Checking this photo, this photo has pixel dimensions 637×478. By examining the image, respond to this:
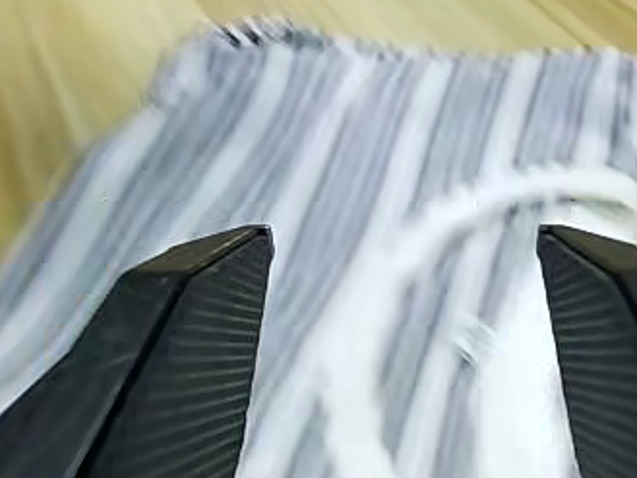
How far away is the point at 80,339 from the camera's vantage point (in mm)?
70

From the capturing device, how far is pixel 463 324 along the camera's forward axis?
0.653 ft

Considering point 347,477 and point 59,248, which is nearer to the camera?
point 347,477

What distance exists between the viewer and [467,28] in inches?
11.59

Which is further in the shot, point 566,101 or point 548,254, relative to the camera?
point 566,101

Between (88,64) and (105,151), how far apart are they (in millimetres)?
71

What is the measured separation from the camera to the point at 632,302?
0.209ft

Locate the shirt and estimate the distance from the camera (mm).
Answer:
(378,173), 245 mm

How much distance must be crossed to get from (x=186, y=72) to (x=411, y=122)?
0.118 metres

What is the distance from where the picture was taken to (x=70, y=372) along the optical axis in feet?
0.217

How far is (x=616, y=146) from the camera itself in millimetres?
231

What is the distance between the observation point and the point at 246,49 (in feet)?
1.000

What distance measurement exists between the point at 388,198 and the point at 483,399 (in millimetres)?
89

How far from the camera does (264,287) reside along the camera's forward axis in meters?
0.105

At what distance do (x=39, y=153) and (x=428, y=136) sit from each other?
17.5cm

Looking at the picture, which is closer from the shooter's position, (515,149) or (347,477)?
(347,477)

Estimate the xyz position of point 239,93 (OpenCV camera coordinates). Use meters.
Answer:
(-0.037, -0.069, 0.285)

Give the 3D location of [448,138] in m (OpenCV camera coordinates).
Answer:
(0.057, -0.044, 0.251)
